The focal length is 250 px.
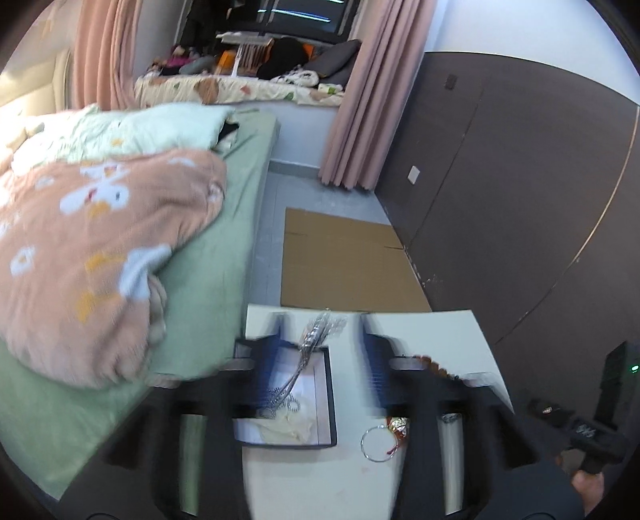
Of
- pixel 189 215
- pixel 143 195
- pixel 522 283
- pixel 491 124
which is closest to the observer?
pixel 143 195

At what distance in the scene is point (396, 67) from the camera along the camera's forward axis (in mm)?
1144

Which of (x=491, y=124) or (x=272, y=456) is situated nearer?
(x=272, y=456)

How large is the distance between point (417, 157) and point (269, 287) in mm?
1111

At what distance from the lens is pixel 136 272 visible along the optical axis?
10.03 inches

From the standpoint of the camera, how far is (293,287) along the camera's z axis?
99.2cm

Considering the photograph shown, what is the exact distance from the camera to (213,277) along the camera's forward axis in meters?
0.374

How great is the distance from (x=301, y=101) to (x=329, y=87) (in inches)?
8.77

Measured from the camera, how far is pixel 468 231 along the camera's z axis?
90.0cm

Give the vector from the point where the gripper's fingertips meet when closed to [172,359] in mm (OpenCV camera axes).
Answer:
(-189, 96, 123)

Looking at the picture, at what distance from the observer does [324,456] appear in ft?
0.701

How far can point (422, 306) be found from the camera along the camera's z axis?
107.6 cm

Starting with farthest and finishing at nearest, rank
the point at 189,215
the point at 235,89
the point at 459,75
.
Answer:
the point at 235,89 > the point at 459,75 > the point at 189,215

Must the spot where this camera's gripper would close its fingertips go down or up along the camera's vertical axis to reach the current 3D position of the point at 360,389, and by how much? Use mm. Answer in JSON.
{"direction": "down", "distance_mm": 142}

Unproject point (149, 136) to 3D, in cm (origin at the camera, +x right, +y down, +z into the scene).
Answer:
(-53.1, -37.1, 55.7)

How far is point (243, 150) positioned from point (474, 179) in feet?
3.085

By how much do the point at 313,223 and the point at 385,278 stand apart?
0.495 metres

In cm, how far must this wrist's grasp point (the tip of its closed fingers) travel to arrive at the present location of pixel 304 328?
22.7

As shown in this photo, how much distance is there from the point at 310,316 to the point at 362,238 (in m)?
1.051

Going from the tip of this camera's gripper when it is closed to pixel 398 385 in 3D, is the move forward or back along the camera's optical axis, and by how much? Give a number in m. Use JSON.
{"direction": "back", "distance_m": 0.063}

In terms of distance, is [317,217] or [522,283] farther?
[317,217]

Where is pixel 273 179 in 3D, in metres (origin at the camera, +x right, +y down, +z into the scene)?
(-0.332, -0.536, 1.643)

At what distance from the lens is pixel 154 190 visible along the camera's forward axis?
1.217ft

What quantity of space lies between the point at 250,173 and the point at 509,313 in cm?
96.0

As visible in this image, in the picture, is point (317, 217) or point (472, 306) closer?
point (472, 306)

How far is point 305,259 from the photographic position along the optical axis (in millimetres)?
1128

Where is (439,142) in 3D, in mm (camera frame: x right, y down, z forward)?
(633, -609, 1100)
